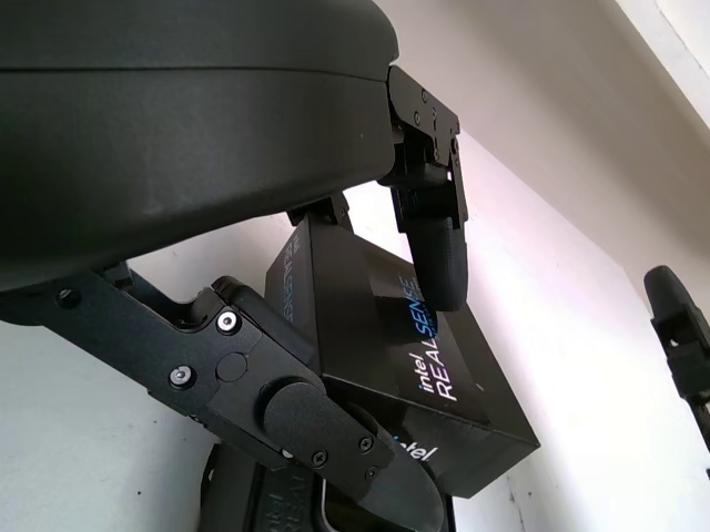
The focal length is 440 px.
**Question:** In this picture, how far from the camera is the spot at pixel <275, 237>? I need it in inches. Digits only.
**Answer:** 10.4

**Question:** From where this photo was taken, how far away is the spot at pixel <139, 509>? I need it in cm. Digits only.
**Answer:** 13.9

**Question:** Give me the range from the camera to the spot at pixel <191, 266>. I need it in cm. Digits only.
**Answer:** 21.3

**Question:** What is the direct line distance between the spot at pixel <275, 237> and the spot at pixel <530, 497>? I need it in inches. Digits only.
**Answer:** 9.4

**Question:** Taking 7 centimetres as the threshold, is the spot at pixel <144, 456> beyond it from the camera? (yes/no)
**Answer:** Yes

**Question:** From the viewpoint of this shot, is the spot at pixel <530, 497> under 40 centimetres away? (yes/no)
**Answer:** Yes

